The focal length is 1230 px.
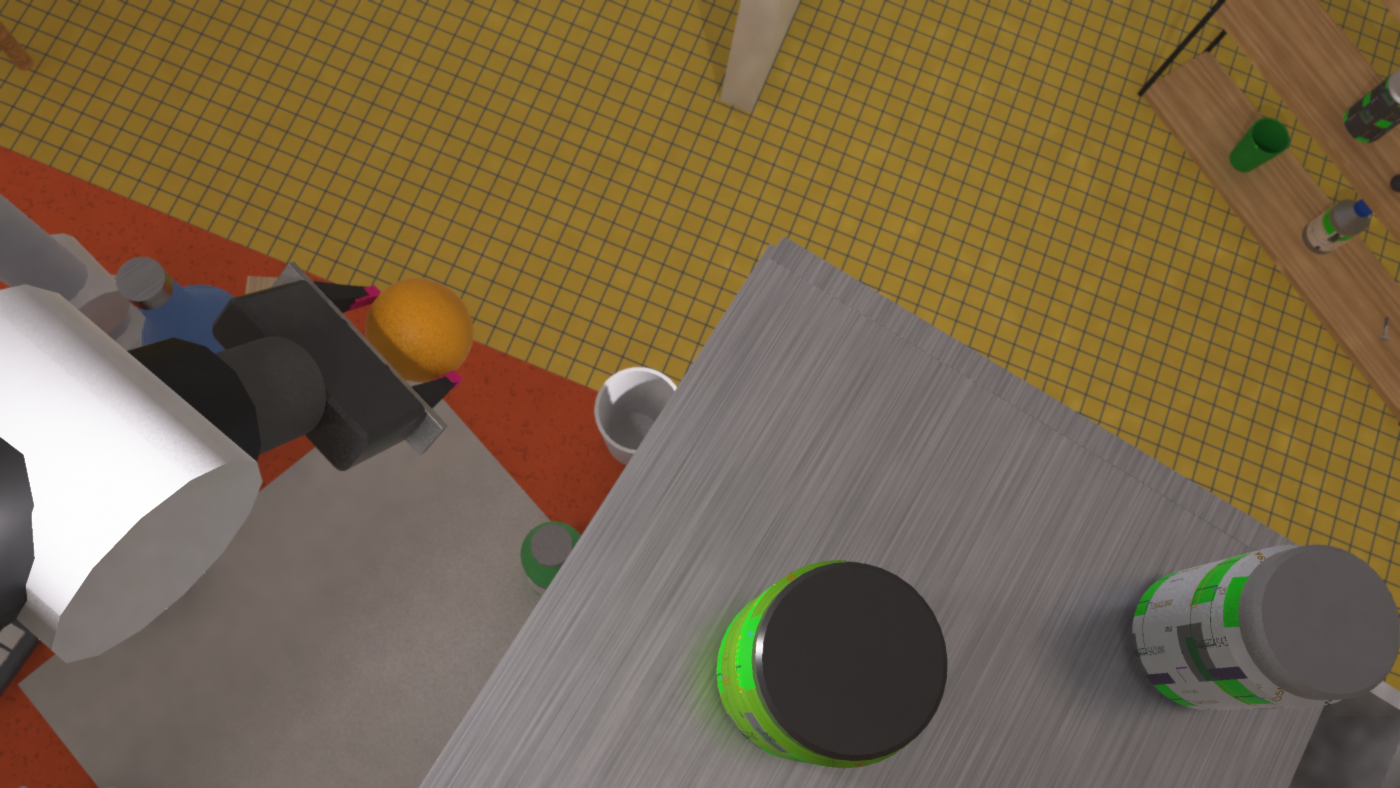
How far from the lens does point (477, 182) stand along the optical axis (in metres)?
2.099

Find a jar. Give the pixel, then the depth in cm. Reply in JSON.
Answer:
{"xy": [833, 666], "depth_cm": 42.7}

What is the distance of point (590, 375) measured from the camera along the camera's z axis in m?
2.029

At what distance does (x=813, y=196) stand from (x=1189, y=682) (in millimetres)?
1699

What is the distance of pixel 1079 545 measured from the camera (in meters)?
0.564

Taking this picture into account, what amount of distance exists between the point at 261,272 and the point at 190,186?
108.0 cm

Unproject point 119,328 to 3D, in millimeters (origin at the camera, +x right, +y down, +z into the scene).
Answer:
(-485, -55, 1032)

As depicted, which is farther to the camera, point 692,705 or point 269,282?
point 269,282

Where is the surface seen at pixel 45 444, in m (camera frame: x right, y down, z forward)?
(-0.235, 0.018, 0.443)

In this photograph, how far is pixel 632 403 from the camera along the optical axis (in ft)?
3.519

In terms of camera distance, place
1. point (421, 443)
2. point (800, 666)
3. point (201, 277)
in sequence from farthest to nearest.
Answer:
point (201, 277), point (421, 443), point (800, 666)

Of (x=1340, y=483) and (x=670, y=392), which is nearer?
(x=670, y=392)

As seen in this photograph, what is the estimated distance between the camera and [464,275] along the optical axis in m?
2.054

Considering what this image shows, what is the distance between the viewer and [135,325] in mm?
1045

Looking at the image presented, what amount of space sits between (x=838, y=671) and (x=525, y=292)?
168.5 centimetres

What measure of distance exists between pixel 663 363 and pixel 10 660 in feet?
3.921

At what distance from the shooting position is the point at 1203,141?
2.222 metres

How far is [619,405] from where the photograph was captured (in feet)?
3.491
